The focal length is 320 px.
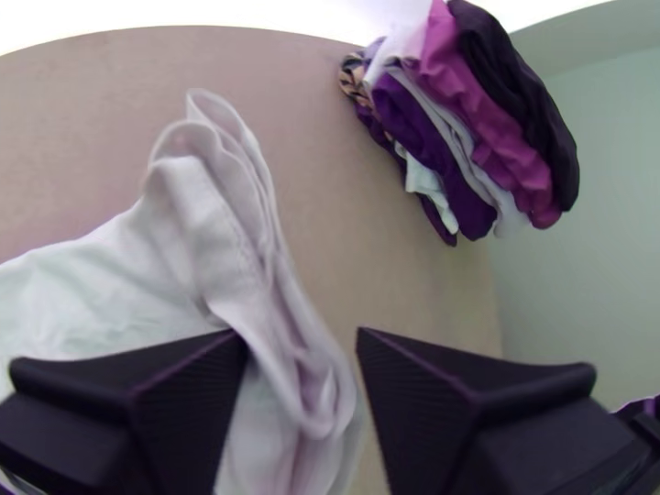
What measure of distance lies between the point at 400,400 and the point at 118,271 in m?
0.182

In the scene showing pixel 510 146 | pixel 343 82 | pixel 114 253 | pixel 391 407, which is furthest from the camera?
pixel 343 82

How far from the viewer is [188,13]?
9.90 inches

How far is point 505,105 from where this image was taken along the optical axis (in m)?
0.295

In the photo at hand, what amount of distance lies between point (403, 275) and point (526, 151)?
233mm

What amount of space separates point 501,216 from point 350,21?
38.4 centimetres

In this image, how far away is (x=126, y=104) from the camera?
0.209m

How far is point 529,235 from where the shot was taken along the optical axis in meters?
0.830

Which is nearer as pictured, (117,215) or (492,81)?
(117,215)

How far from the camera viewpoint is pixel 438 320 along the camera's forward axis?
18.32 inches

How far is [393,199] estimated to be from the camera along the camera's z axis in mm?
422

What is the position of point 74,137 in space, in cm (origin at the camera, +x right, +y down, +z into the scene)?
(-19.9, -8.9, 17.8)

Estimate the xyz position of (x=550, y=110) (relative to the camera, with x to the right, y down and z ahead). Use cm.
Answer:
(28.3, -17.2, 30.0)

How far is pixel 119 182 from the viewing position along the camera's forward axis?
203 mm

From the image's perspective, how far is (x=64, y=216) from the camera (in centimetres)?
17.2

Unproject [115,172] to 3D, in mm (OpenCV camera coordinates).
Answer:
(-167, -60, 202)

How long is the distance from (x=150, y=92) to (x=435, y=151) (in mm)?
322

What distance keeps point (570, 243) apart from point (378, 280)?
2.482ft

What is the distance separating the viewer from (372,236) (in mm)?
383

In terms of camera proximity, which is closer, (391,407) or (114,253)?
(391,407)

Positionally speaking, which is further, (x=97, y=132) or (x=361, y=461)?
(x=361, y=461)

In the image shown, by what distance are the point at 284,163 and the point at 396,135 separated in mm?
146

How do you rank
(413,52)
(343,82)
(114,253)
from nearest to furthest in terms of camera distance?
(114,253) < (413,52) < (343,82)
